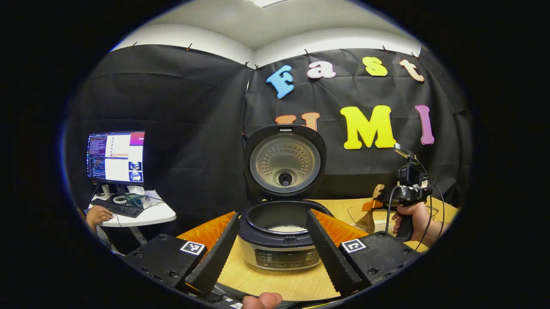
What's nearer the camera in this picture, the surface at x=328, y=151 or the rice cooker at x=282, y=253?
rice cooker at x=282, y=253

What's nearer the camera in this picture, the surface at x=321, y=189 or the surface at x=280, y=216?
surface at x=280, y=216

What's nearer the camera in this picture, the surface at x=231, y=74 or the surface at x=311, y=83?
surface at x=311, y=83

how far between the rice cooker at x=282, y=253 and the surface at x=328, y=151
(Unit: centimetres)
67.5

